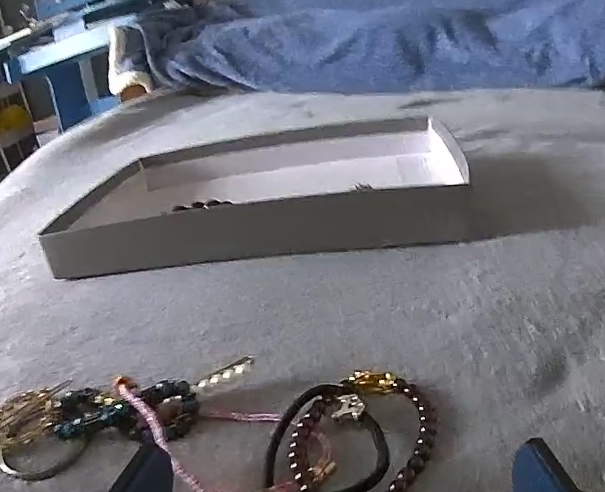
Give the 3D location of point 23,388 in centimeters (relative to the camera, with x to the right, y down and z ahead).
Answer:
(-14.8, 6.9, 22.6)

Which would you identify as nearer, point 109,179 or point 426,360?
point 426,360

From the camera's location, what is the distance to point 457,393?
17.6 centimetres

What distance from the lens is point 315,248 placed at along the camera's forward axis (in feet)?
0.997

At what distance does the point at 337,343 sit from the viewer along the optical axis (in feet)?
0.718

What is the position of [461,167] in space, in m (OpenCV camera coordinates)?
(0.105, -0.055, 0.325)

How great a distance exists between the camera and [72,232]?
0.318 meters

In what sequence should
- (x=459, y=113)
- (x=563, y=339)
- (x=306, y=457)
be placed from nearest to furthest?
(x=306, y=457) < (x=563, y=339) < (x=459, y=113)

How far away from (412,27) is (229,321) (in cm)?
93.4

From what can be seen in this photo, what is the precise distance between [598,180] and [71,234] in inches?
15.82

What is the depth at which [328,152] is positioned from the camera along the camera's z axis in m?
0.468

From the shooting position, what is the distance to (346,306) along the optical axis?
0.247 meters

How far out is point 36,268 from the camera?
377mm

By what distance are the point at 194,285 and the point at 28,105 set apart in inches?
92.30

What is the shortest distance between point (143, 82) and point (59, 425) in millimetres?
1095

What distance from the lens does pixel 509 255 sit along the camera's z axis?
267 mm

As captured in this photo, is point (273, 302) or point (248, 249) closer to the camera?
point (273, 302)

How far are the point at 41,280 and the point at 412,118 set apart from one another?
0.346 m

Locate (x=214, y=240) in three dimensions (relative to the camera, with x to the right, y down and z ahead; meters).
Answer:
(-0.054, -0.004, 0.308)

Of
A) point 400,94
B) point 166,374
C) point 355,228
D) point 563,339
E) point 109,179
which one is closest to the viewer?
point 563,339

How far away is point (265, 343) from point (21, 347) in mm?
157

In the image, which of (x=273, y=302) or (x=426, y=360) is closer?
(x=426, y=360)

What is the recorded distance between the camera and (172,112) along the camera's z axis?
1.018m
